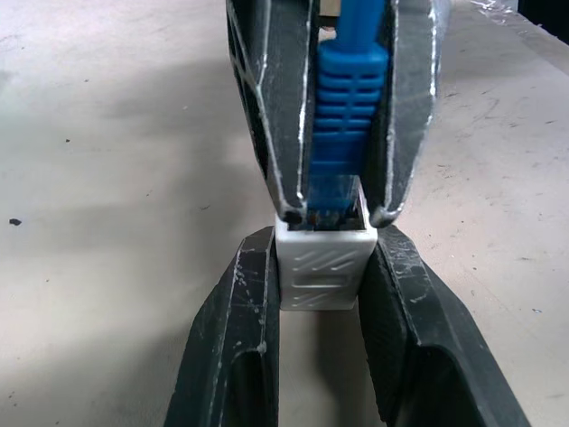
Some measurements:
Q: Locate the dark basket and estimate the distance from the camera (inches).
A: I'd need a view that shows the dark basket, and this one doesn't.
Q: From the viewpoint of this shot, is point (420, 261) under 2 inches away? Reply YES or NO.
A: NO
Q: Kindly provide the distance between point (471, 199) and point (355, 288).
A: About 2.1 inches.
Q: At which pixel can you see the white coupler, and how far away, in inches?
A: (322, 267), 3.2 inches
